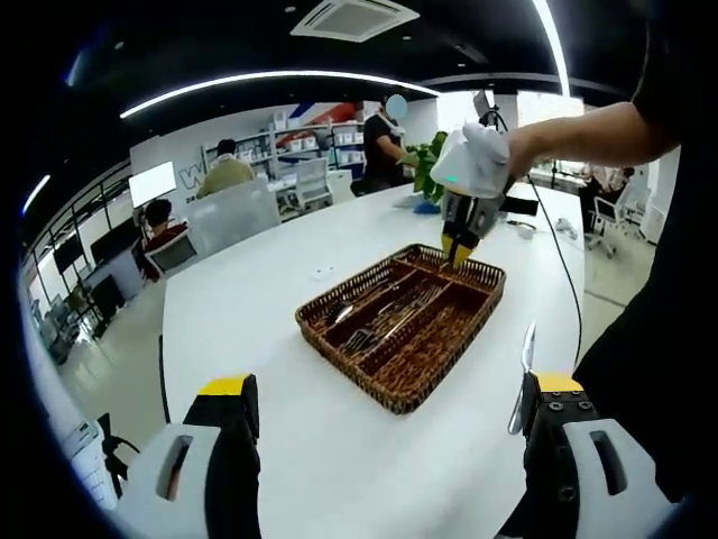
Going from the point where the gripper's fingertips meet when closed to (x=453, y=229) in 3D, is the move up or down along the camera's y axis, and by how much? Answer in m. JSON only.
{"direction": "up", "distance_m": 0.114}

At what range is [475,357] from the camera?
1.107 feet

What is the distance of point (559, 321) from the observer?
36.6 cm

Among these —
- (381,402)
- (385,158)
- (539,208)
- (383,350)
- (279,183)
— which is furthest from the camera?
(279,183)

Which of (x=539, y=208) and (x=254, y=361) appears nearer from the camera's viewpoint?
(x=254, y=361)

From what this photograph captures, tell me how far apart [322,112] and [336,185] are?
121.83 inches

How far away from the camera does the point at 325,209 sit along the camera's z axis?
3.937 feet

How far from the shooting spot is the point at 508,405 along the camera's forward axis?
9.99 inches

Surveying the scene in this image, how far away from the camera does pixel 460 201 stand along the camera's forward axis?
28.3cm

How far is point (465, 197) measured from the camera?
0.280 m

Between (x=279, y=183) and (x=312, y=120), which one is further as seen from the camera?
(x=312, y=120)

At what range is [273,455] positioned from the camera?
0.710 ft

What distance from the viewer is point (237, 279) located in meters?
0.636

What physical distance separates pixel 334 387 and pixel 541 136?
1.451ft

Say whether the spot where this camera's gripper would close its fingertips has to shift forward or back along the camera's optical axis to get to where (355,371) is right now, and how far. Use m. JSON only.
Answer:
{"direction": "forward", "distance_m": 0.171}

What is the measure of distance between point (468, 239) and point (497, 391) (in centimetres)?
21.7

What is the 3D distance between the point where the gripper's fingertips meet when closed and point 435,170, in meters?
0.191

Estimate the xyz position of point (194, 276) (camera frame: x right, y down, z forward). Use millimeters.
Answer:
(-708, 0, 691)

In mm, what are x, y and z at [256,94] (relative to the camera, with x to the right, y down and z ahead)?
(-2542, -3680, 3221)

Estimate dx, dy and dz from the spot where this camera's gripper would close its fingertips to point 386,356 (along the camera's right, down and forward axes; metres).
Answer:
(0.010, 0.070, 0.220)

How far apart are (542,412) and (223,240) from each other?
120.8 centimetres

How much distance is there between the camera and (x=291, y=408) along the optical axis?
0.284 meters

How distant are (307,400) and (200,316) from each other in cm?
42.1

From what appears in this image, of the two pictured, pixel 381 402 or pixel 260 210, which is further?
pixel 260 210

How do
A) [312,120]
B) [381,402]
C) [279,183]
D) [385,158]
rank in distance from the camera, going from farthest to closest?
[312,120] → [279,183] → [385,158] → [381,402]

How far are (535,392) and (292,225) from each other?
1.111 m

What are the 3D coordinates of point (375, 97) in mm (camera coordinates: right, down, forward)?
(-164, -4483, 4681)
